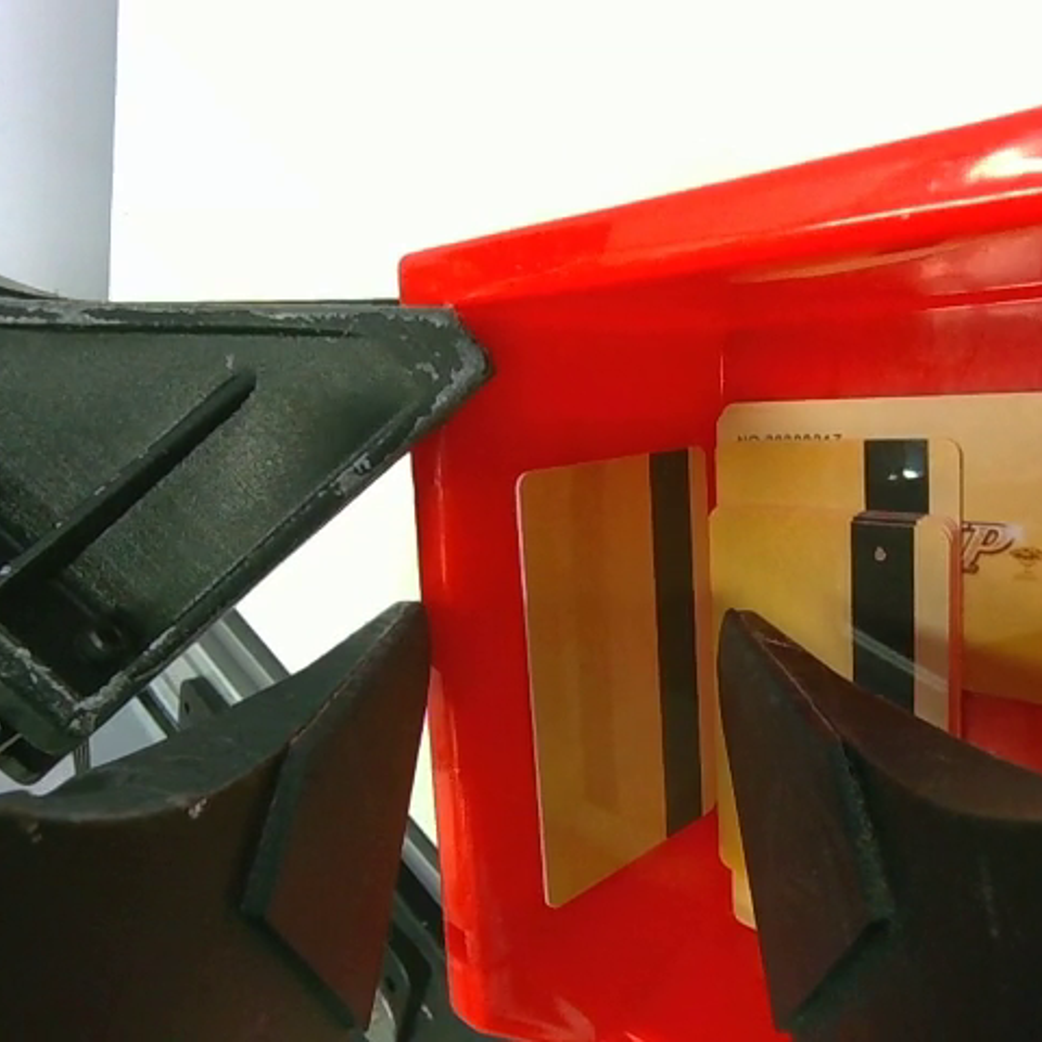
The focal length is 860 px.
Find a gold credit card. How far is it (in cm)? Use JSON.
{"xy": [849, 585], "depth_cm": 17.9}
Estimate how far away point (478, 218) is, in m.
0.246
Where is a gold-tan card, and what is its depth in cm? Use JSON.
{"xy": [613, 530], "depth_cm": 17.3}
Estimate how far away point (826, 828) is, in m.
0.085
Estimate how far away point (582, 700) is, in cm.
16.9
